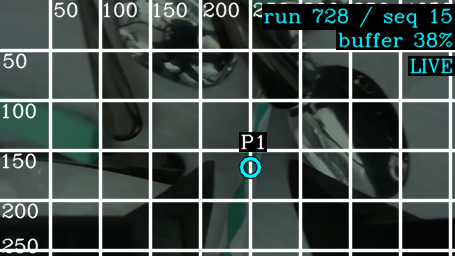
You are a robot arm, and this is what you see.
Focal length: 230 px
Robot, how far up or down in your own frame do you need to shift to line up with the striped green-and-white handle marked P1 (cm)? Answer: 0.2 cm up
